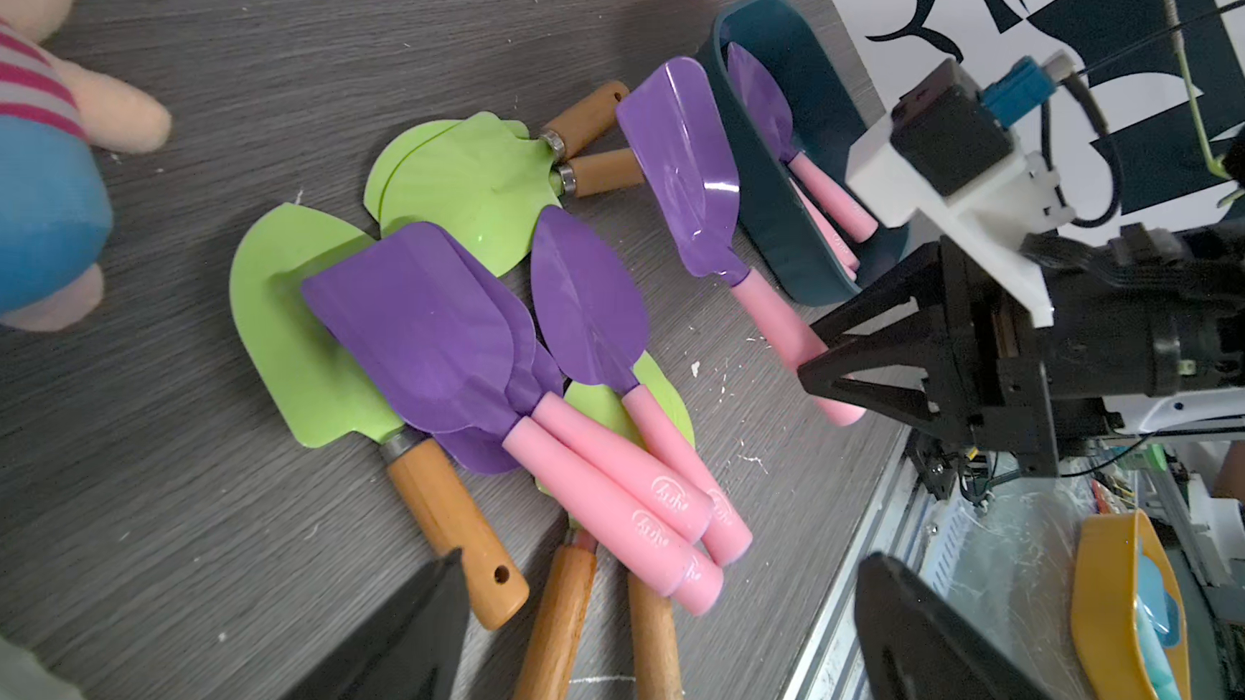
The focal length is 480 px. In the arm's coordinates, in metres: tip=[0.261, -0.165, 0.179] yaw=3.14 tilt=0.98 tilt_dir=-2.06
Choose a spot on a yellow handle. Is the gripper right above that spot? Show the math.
Yellow handle: pixel (422, 473)
Where the gripper would land: (466, 547)
Gap right in the image: about -0.020 m
Gap up in the image: about 0.027 m
Image right, in the arm's axes = (cos(yaw), sin(yaw)) = (cos(3.14), sin(3.14)) = (-1.000, 0.002)
Image up, in the arm's axes = (-sin(yaw), cos(yaw)) = (-0.002, -1.000)
Move = gap right * image right + gap up * image up = -0.020 * (-1.000, 0.002) + 0.027 * (-0.002, -1.000) = (0.020, -0.027) m
Target = tip + move = (0.261, -0.165) + (0.020, -0.027) = (0.281, -0.192) m
Distance to move = sqrt(0.020^2 + (-0.027)^2) = 0.034 m
Lined up (within 0.02 m)? 0.034 >= 0.02, so no
